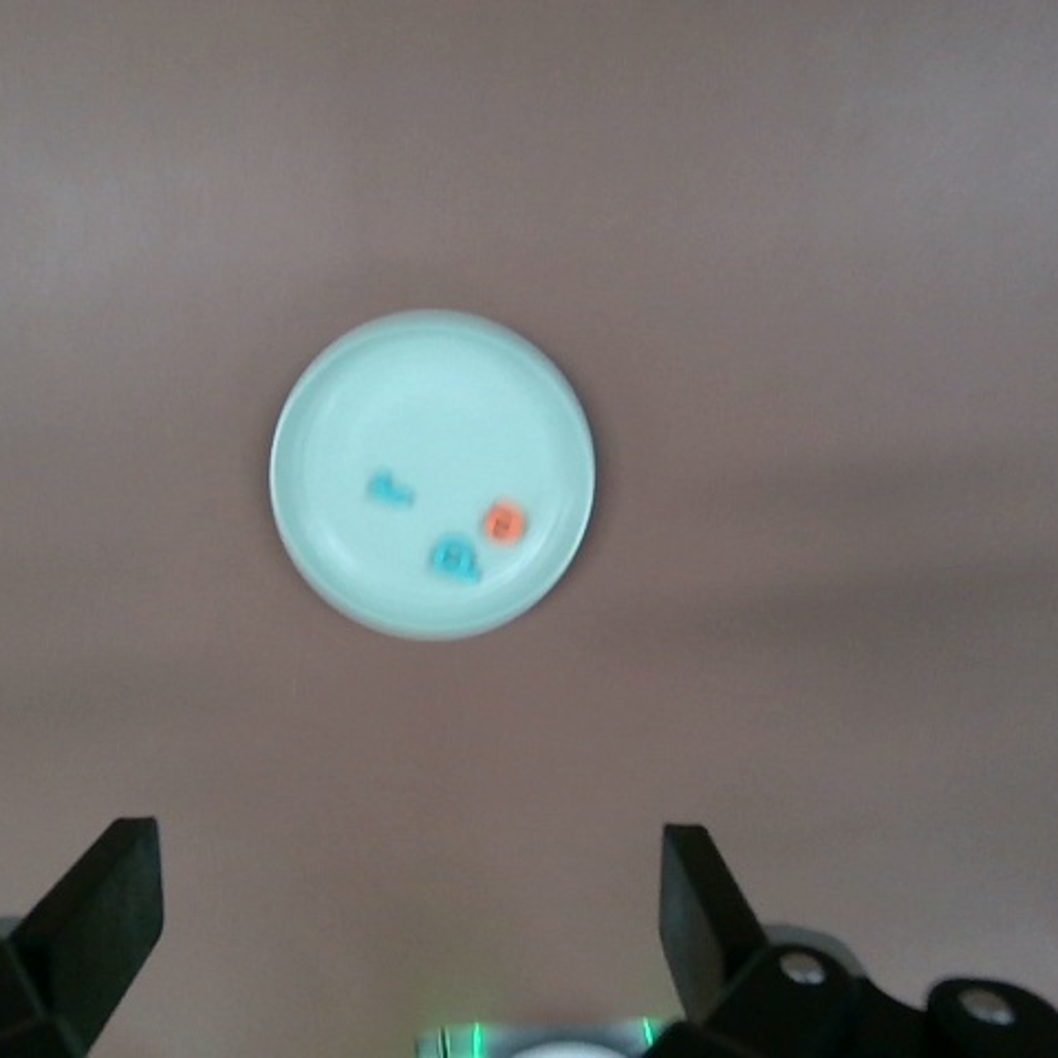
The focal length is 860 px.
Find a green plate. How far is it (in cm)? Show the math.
Location: (433, 472)
Opposite edges: (433, 311), (433, 638)
Size in pixels = 638 − 311 = 327 px
Physical size ≈ 20.5 cm
Distance = focal length × physical size / size in pixels = 860 × 20.5 / 327 = 53.9 cm
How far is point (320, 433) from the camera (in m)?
0.533
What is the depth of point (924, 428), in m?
0.531
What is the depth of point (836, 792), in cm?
59.6
